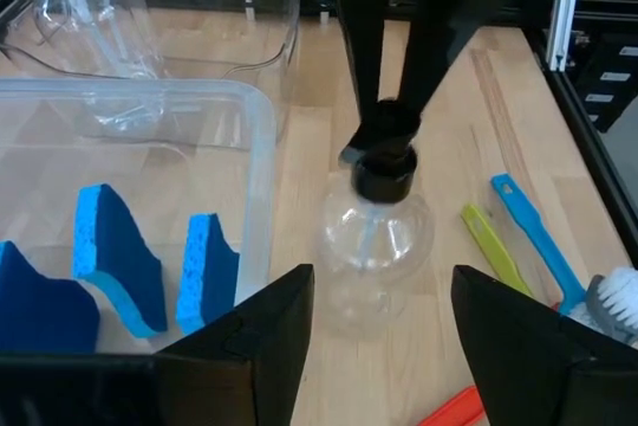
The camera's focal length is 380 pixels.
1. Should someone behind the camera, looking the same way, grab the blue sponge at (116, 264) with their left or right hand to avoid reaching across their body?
Left
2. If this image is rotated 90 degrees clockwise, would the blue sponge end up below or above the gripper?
Above
